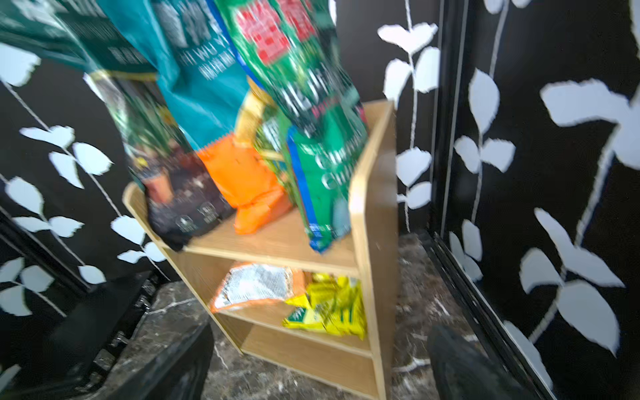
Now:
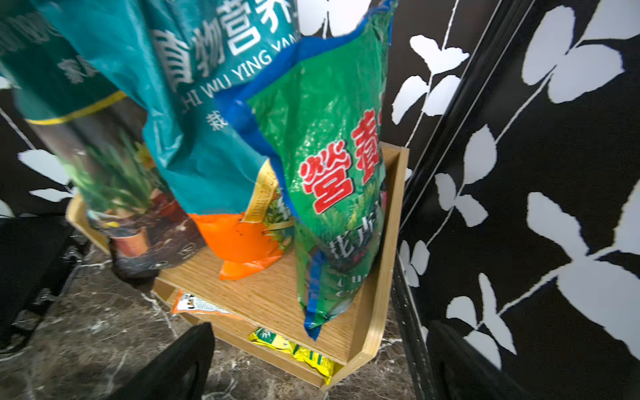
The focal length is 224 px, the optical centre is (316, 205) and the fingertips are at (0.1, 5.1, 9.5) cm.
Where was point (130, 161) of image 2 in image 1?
[153, 113]
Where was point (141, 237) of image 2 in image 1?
[165, 181]
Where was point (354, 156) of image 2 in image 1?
[281, 14]
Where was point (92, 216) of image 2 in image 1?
[128, 152]
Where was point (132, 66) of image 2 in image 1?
[148, 37]
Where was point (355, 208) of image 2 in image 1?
[298, 62]
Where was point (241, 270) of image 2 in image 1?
[252, 219]
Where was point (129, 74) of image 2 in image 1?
[146, 40]
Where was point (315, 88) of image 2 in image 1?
out of view
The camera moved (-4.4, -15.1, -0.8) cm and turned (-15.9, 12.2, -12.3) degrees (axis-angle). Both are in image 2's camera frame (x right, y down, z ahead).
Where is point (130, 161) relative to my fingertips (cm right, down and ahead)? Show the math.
Match in image 1: (153, 113)
Lens distortion: small
With the camera's turn undone = (153, 113) rotated by (15.9, -12.2, 12.3) degrees = (55, -67)
Disparity in y = -67 - 161 = -228 px
Pixels from centre = -67 - 205 = -272 px
Depth = (focal length × move down - pixels from centre × move ahead) / disparity = (224 × (-15.1) - (-272) × (-0.8)) / (-228) = (-3382.4 - 217.6) / (-228) = -3600 / (-228) = 15.8 cm
Right of the camera ≈ -13.2 cm
Down from the camera ≈ -2.9 cm
Offset = (right, down, depth) - fingertips = (-13.2, -2.9, 15.8) - (0.1, 5.1, 9.5) = (-13.3, -8.0, 6.3) cm
Is that point where the fingertips would close? no
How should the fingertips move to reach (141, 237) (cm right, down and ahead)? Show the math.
Match in image 1: (165, 181)
Lens distortion: small
With the camera's turn undone = (165, 181) rotated by (15.9, -12.2, 12.3) degrees = (80, 52)
Disparity in y = 52 - 237 = -185 px
Pixels from centre = 52 - 205 = -153 px
Depth = (focal length × move down - pixels from centre × move ahead) / disparity = (224 × (-15.1) - (-153) × (-0.8)) / (-185) = (-3382.4 - 122.4) / (-185) = -3504.8 / (-185) = 18.9 cm
Right of the camera ≈ -14.8 cm
Down from the camera ≈ 2.5 cm
Offset = (right, down, depth) - fingertips = (-14.8, 2.5, 18.9) - (0.1, 5.1, 9.5) = (-14.9, -2.6, 9.4) cm
Is that point where the fingertips would close? no
